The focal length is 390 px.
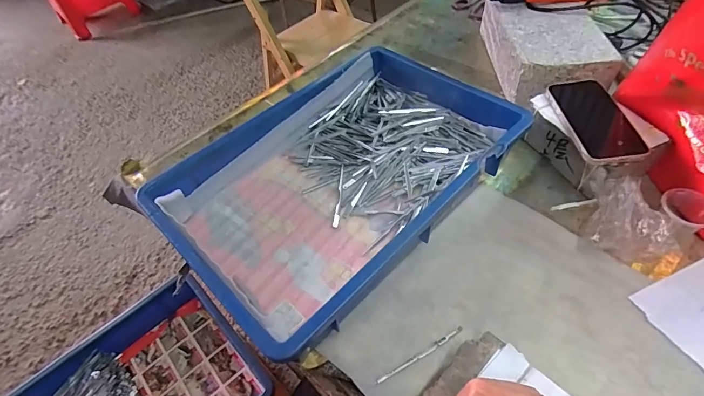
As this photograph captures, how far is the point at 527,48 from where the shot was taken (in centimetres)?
56.6

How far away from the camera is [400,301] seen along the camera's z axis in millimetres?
420

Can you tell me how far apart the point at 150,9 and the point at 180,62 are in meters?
0.365

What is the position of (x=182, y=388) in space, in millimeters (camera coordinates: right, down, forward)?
(-279, 312, 634)

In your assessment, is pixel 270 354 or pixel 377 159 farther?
pixel 377 159

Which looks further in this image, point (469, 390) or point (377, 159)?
point (377, 159)

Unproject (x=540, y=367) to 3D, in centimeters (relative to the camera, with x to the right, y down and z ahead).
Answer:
(18.0, 16.1, 36.9)

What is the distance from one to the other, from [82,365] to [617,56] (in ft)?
3.029

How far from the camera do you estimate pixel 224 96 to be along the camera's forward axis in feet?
4.675

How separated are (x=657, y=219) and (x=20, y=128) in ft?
5.153

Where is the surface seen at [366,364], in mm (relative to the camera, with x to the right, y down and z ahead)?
(14, 163, 378)

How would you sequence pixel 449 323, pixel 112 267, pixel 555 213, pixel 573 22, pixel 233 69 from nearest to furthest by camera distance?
pixel 449 323 < pixel 555 213 < pixel 573 22 < pixel 112 267 < pixel 233 69

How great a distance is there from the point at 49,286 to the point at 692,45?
1.346m

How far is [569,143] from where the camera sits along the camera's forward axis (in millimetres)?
488

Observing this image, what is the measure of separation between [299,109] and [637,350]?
482 mm

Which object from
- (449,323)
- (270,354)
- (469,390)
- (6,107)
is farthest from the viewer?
(6,107)

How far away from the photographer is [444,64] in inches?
27.26

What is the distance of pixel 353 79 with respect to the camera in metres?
0.595

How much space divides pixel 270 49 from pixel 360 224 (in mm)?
869

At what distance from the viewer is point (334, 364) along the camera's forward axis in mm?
380

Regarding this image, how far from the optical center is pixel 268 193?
519 millimetres

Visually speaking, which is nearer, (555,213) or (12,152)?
(555,213)

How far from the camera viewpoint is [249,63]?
5.039ft
